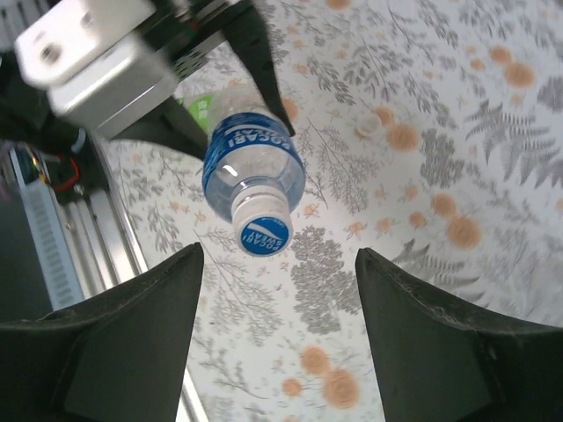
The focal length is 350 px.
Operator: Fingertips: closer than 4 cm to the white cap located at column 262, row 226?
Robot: Yes.
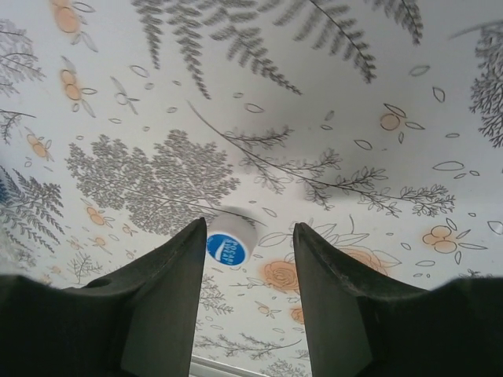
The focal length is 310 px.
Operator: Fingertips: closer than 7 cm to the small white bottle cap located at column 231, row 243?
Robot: Yes.
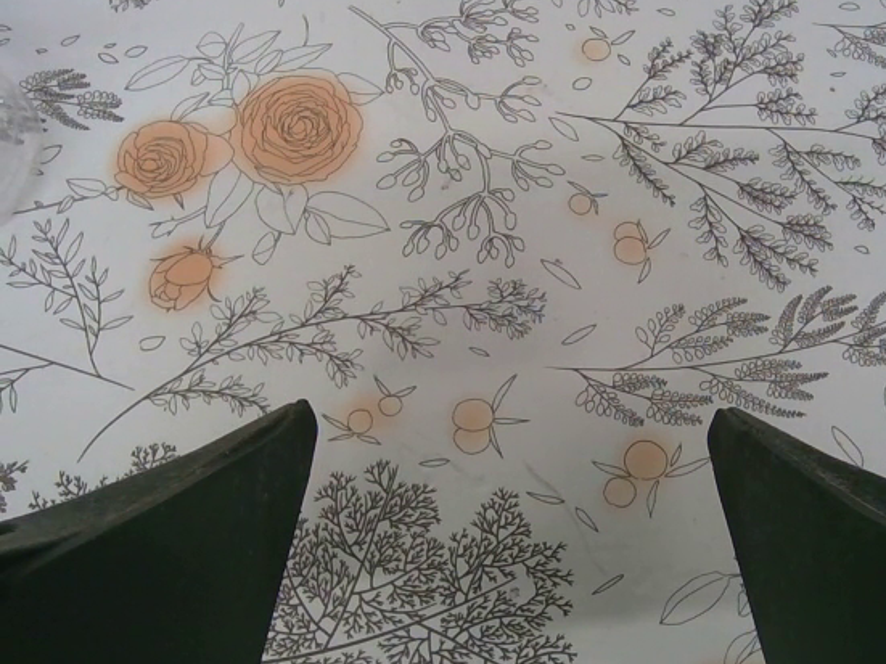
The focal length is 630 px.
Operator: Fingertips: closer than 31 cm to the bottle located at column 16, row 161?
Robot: Yes.
